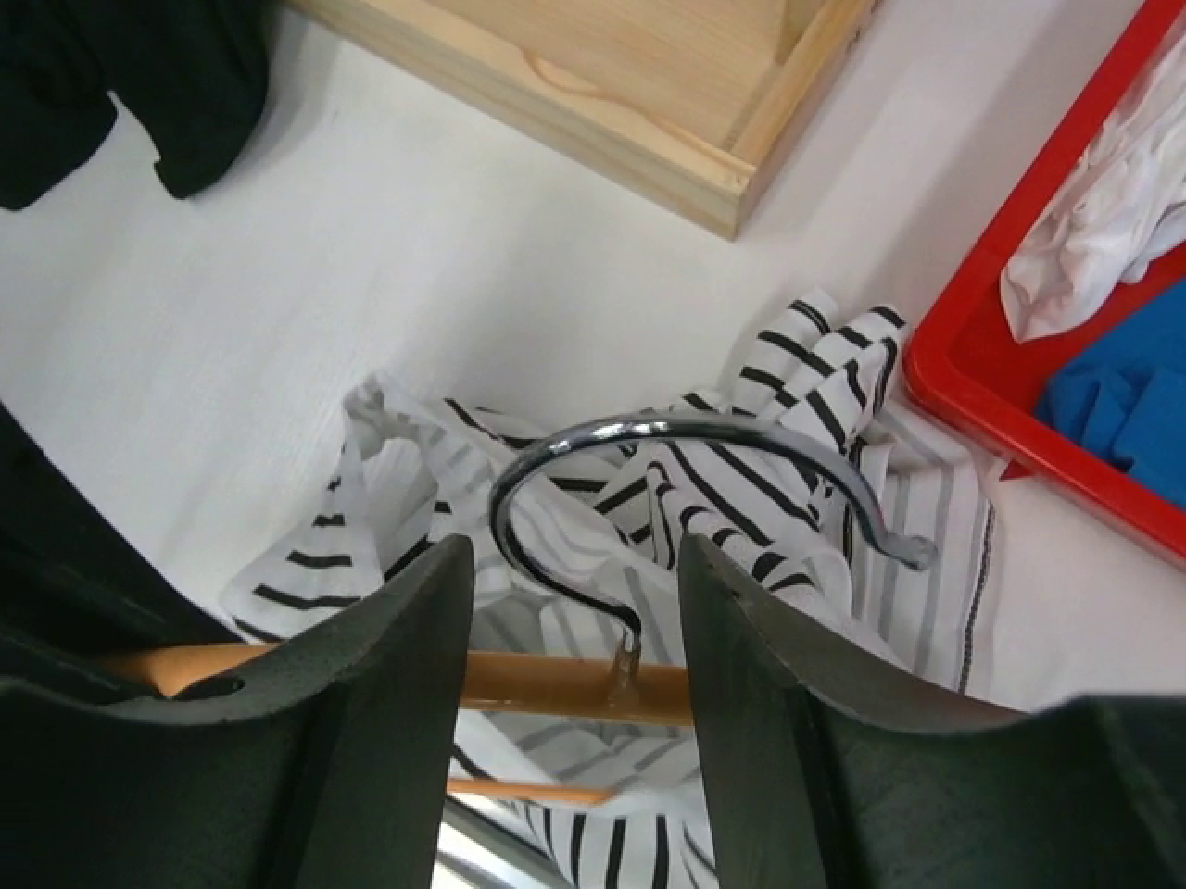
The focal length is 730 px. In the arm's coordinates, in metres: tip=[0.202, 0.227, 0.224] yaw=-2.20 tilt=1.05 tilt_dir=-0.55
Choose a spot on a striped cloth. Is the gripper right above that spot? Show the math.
Striped cloth: at (606, 519)
Going straight down, the gripper lands at: (624, 563)
Error right in the image: about -0.008 m
Error up in the image: about 0.018 m
Image right, in the arm's axes = (cos(yaw), sin(yaw)) = (cos(-2.20), sin(-2.20)) = (-0.589, -0.808)
Image up, in the arm's axes = (-sin(yaw), cos(yaw)) = (0.808, -0.589)
Move = error right * image right + error up * image up = -0.008 * (-0.589, -0.808) + 0.018 * (0.808, -0.589) = (0.019, -0.004) m
Target = tip + move = (0.202, 0.227) + (0.019, -0.004) = (0.221, 0.223) m
Distance to move = sqrt(0.019^2 + (-0.004)^2) = 0.019 m
Lined up (within 0.02 m)? 0.019 < 0.02, so yes
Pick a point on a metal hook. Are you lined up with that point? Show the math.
Metal hook: at (801, 449)
Going straight down, the gripper lands at: (624, 563)
Error right in the image: about 0.068 m
Error up in the image: about 0.044 m
Image right, in the arm's axes = (cos(yaw), sin(yaw)) = (cos(-2.20), sin(-2.20)) = (-0.589, -0.808)
Image up, in the arm's axes = (-sin(yaw), cos(yaw)) = (0.808, -0.589)
Move = error right * image right + error up * image up = 0.068 * (-0.589, -0.808) + 0.044 * (0.808, -0.589) = (-0.004, -0.081) m
Target = tip + move = (0.202, 0.227) + (-0.004, -0.081) = (0.198, 0.146) m
Distance to move = sqrt((-0.004)^2 + (-0.081)^2) = 0.081 m
Lined up (within 0.02 m)? 0.081 >= 0.02, so no
